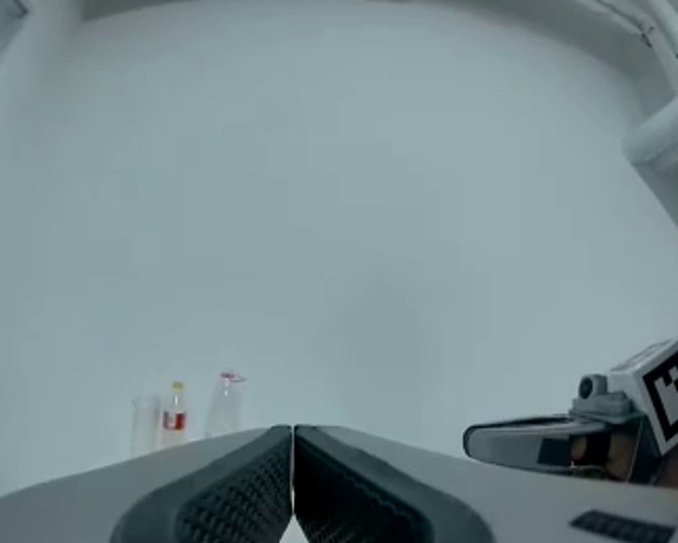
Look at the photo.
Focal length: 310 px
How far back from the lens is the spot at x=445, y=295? approximately 94.5 centimetres
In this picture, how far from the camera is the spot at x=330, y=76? approximately 111.2 centimetres
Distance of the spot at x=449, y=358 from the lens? approximately 90.1 centimetres
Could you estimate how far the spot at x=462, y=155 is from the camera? approximately 107.9 centimetres
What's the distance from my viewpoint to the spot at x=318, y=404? approximately 82.7 centimetres
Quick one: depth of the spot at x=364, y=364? approximately 86.8 centimetres
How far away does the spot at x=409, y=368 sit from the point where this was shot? approximately 88.1 centimetres
